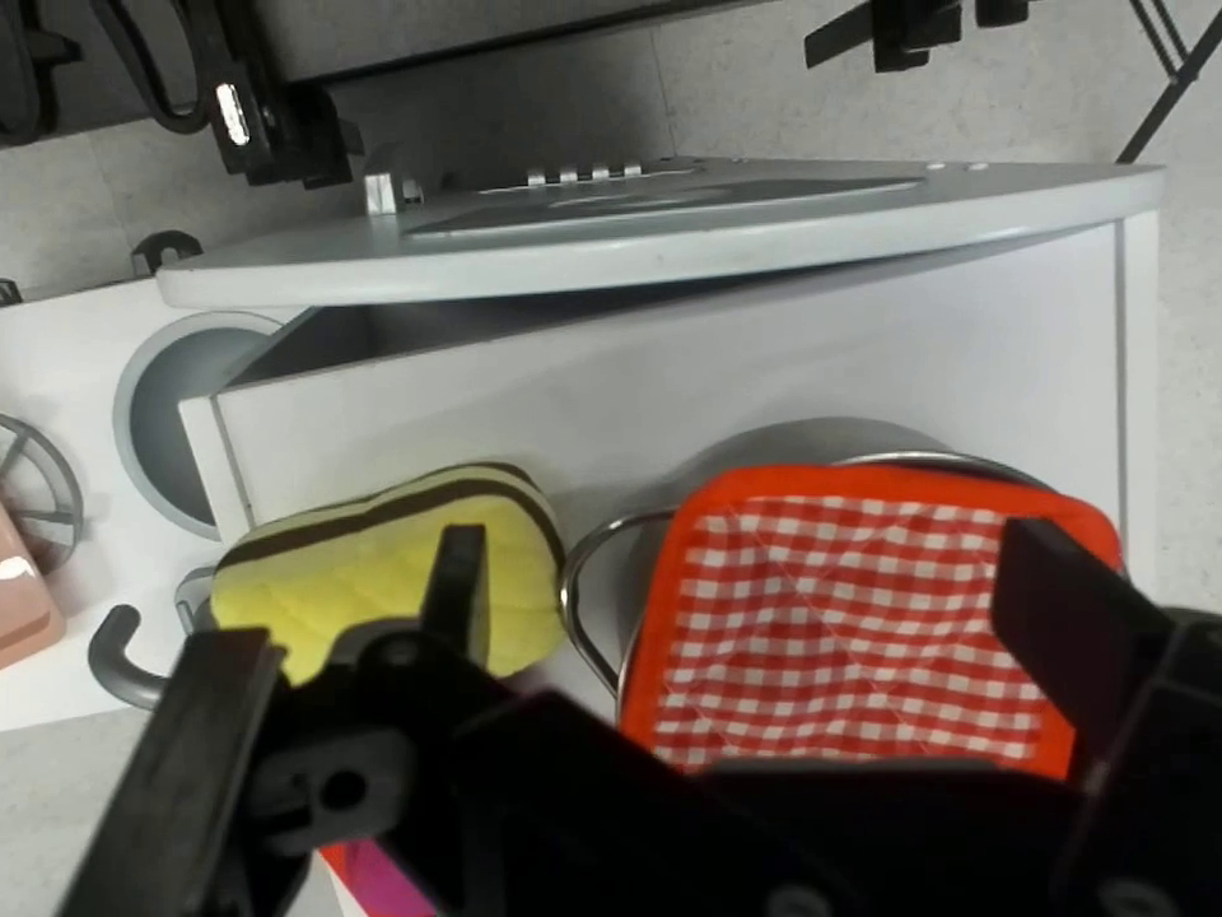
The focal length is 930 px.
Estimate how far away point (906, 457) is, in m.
0.200
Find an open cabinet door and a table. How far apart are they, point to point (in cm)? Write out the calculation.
Open cabinet door: at (682, 254), depth ~ 18.8 cm
Table: at (656, 395), depth ~ 24.9 cm
Offset across the image ~ 2.4 cm
Depth offset = 24.9 - 18.8 = 6.1 cm
Distance = sqrt(offset across the image**2 + depth offset**2) = sqrt(2.4**2 + 6.1**2) = 6.6 cm
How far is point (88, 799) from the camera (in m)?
1.283
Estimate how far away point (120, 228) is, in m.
1.067
